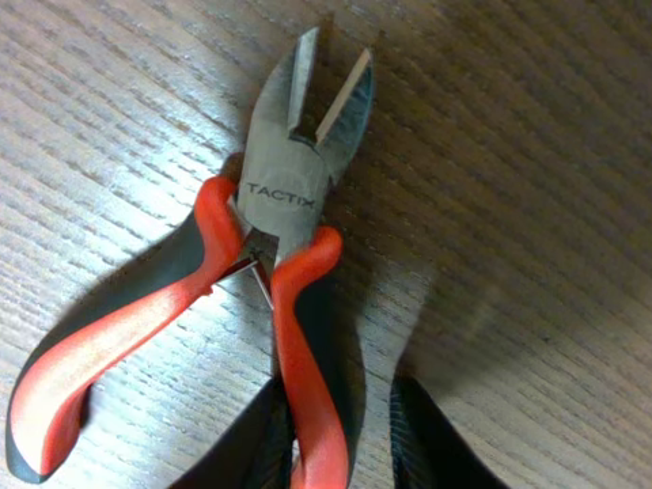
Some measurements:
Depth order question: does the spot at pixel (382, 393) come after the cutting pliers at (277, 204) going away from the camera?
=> yes
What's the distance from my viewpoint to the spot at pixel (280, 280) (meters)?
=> roughly 0.071 m
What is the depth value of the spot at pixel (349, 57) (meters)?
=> roughly 0.067 m
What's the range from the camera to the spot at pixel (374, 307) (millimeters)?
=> roughly 86 mm
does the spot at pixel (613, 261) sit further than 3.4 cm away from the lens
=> yes
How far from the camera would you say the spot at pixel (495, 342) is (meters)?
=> roughly 0.088 m
